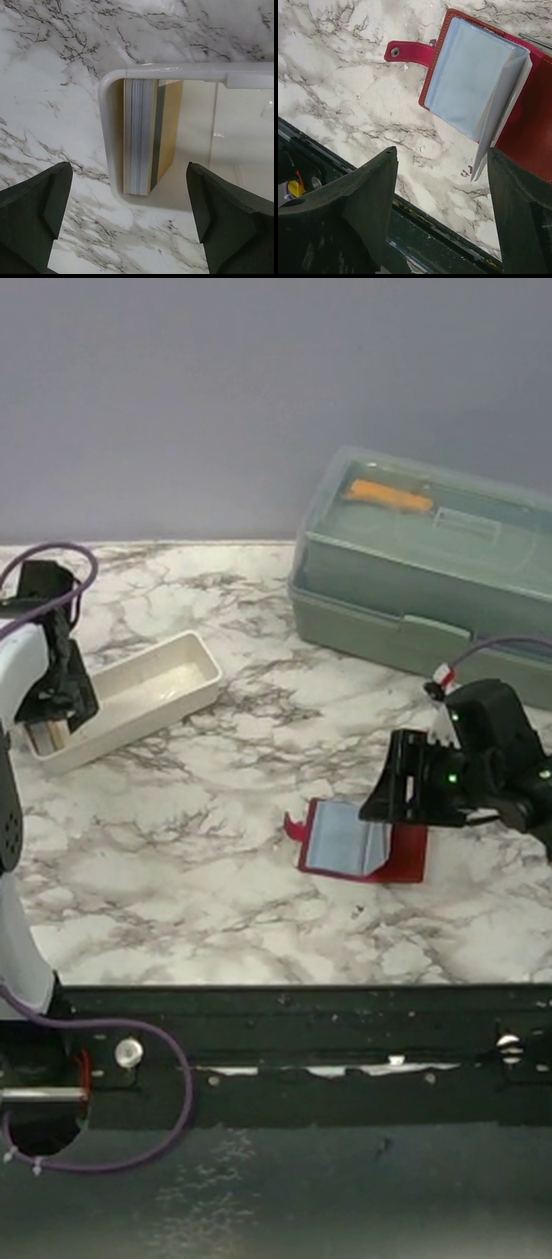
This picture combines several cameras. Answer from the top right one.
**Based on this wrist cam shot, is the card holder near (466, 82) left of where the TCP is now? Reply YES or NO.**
NO

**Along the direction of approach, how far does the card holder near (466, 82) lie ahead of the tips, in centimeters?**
9.5 centimeters

